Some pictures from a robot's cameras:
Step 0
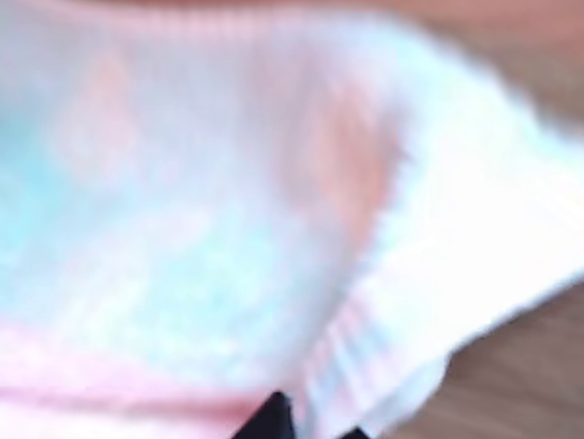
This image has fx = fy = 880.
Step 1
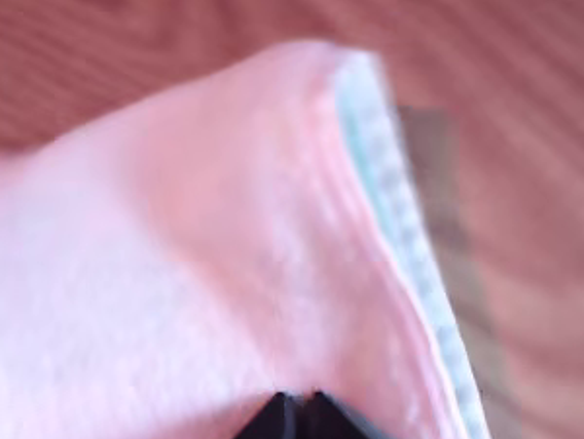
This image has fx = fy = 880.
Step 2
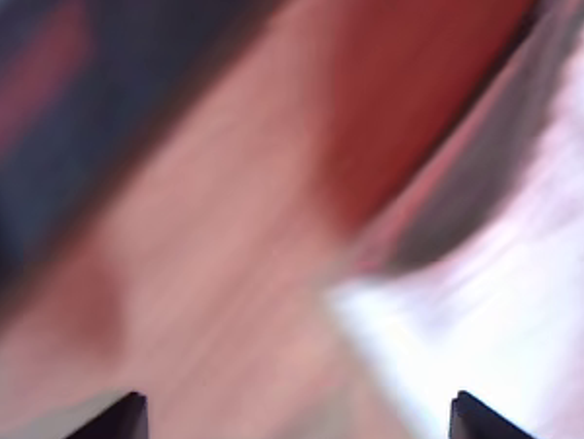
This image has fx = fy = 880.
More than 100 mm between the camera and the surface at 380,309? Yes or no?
yes
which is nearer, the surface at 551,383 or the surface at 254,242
the surface at 254,242
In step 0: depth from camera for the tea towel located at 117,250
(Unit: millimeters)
202 mm
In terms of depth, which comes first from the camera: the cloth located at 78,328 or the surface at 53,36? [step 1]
the cloth located at 78,328
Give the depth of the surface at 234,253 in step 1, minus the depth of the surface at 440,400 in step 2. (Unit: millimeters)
-23 mm
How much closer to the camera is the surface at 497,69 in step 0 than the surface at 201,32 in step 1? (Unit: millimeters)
26 mm
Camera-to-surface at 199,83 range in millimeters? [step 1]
163 mm
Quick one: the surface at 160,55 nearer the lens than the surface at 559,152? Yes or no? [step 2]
yes
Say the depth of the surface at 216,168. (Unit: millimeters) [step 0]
184 mm
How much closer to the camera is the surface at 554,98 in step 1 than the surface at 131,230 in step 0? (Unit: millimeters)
50 mm
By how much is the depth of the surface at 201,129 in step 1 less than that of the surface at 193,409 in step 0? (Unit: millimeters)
28 mm
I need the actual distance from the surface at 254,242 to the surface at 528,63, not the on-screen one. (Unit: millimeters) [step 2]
64 mm
